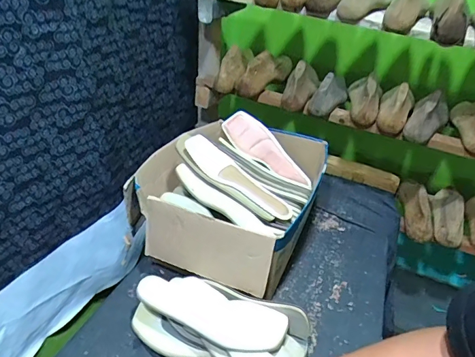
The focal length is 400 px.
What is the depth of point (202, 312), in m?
0.613
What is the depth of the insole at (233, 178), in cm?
79.4
